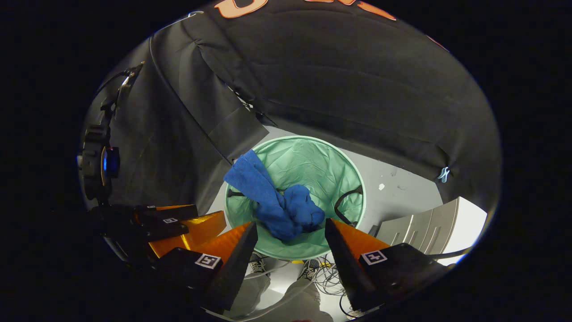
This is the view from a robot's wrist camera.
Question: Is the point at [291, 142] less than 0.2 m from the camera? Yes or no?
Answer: no

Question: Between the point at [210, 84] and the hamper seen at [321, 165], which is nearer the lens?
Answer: the hamper seen at [321, 165]

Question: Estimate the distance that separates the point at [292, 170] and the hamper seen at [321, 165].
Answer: 0.11 m

